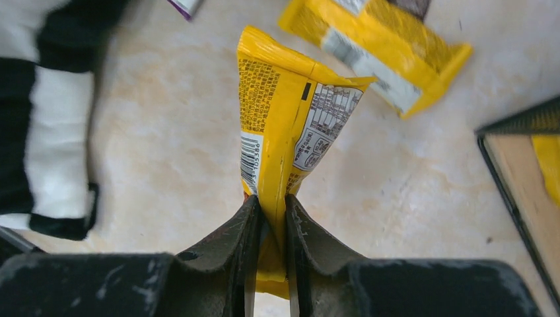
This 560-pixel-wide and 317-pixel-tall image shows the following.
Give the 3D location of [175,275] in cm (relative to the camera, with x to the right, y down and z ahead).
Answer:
(-1.2, 1.3, 3.3)

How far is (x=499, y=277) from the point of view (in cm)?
3.2

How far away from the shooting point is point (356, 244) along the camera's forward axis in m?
0.24

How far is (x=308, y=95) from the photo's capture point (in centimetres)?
12.4

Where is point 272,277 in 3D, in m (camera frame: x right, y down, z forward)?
(-0.003, 0.051, 0.123)

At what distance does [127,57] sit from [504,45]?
312mm

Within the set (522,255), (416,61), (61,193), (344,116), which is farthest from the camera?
(61,193)

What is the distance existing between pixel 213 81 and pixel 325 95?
0.15 m

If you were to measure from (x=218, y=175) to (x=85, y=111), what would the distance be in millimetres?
135

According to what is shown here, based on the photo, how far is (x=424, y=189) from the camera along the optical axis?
0.22m

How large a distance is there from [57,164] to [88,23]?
126 millimetres

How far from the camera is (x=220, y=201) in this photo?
0.26m

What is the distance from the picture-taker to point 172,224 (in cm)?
27.2

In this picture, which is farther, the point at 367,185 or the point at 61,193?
the point at 61,193

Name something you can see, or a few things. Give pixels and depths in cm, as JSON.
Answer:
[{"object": "yellow candy bag", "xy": [285, 126], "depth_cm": 12.4}]

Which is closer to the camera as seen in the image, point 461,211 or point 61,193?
point 461,211

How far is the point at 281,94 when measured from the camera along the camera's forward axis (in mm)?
125

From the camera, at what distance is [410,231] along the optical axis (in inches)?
9.03
